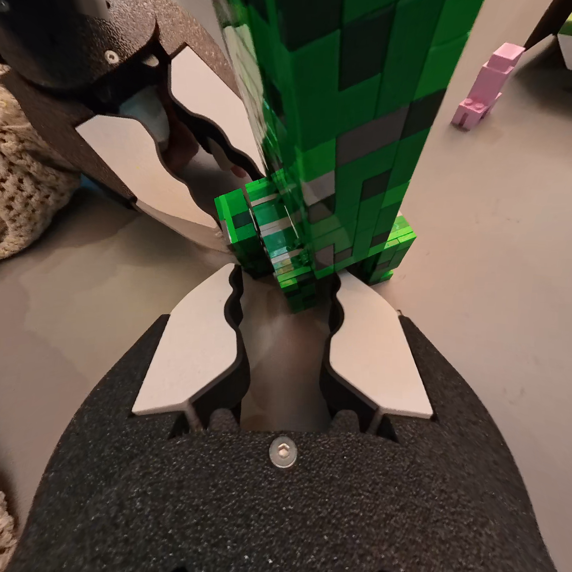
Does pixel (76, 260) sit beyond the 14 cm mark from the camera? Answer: Yes
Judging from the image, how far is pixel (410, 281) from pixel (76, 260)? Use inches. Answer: 10.0 in
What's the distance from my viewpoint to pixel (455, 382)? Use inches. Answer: 2.7 in
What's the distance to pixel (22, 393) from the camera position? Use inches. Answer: 6.4 in
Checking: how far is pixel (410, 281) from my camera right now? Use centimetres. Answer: 14.8 cm
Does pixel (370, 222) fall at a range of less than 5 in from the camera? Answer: Yes
